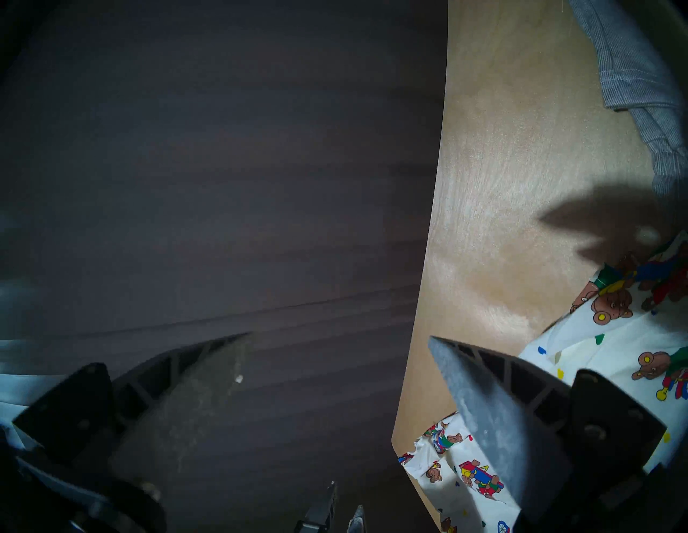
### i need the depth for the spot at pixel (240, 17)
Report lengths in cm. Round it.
52 centimetres

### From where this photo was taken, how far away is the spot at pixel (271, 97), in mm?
626 millimetres

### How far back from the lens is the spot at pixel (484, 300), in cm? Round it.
27 centimetres

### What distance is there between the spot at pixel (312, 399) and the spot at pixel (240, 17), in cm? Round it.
131 centimetres

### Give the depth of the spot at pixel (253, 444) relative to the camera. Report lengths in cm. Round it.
109 centimetres

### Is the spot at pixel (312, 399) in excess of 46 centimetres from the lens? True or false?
true

